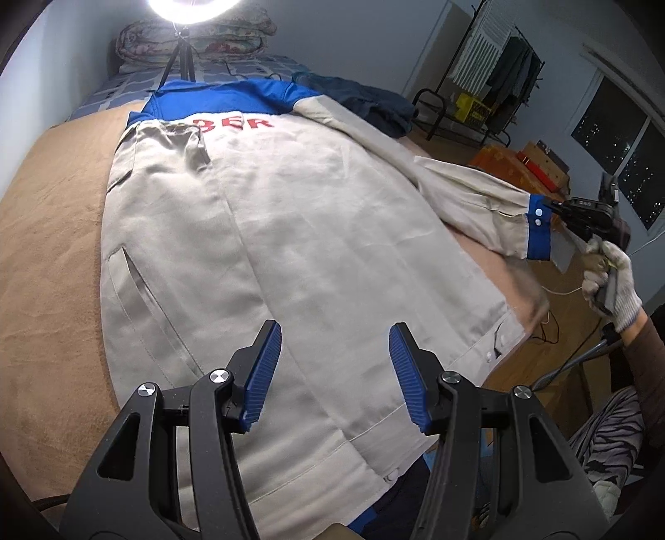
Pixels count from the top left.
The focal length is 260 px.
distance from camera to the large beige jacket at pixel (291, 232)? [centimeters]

26.2 centimetres

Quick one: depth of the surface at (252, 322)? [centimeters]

18.7 centimetres

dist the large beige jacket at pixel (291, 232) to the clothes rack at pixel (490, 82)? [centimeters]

253.7 centimetres

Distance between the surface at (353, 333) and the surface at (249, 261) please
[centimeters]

11.1 centimetres

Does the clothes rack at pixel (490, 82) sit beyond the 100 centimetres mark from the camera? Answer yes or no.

yes

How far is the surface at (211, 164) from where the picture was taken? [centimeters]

26.9 centimetres

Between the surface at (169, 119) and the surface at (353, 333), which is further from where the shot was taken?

the surface at (169, 119)

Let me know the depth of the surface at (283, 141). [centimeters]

38.1 centimetres

